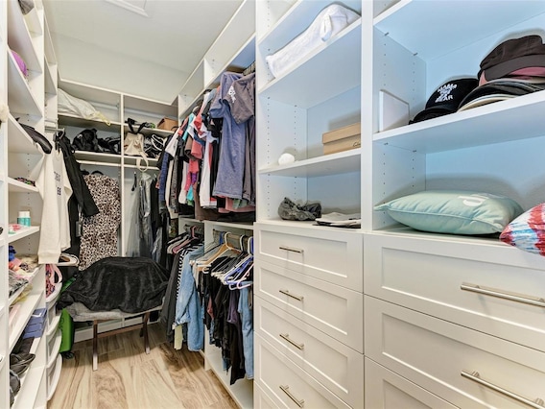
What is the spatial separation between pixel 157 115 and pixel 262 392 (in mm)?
2944

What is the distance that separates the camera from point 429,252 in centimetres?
65

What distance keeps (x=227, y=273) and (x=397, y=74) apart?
46.8 inches

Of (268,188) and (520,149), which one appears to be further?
(268,188)

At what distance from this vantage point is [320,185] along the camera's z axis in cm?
139

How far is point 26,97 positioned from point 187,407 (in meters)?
2.02

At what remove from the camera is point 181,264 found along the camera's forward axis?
1.98 meters

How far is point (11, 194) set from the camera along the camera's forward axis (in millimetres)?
1482

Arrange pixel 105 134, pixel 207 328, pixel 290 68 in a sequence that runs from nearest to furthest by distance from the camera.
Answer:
1. pixel 290 68
2. pixel 207 328
3. pixel 105 134

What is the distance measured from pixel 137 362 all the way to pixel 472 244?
2.44 m

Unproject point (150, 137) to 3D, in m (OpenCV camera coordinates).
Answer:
(-1.36, -0.74, 2.79)

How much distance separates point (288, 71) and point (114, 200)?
2.27 meters

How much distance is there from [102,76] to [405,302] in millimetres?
3256

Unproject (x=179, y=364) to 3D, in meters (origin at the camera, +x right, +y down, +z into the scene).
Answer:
(-0.76, 1.30, 2.06)

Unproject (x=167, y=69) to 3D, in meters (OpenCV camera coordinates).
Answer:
(-1.23, -1.57, 2.93)

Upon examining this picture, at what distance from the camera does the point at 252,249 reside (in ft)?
4.78

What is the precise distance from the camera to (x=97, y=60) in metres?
2.54

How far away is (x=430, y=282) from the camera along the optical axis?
657 millimetres

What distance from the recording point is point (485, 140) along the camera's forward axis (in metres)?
0.80

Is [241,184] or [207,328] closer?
[241,184]

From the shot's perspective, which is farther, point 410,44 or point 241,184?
point 241,184

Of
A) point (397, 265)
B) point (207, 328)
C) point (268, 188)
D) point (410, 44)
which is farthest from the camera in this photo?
point (207, 328)

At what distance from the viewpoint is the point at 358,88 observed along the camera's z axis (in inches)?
47.7
